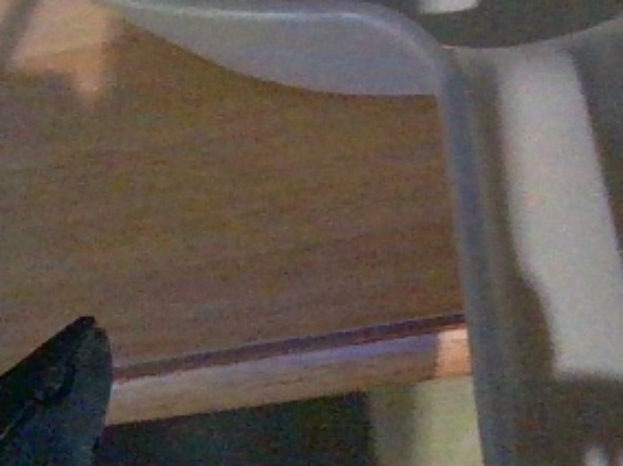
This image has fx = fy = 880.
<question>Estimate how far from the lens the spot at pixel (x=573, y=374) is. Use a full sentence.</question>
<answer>Along the camera's viewing axis, the spot at pixel (x=573, y=374) is 9.2 cm out.</answer>
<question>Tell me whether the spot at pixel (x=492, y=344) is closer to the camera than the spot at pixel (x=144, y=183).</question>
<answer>yes</answer>
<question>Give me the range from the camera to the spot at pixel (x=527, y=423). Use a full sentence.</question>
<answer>Measured from the camera, the spot at pixel (x=527, y=423) is 9.2 cm away.</answer>
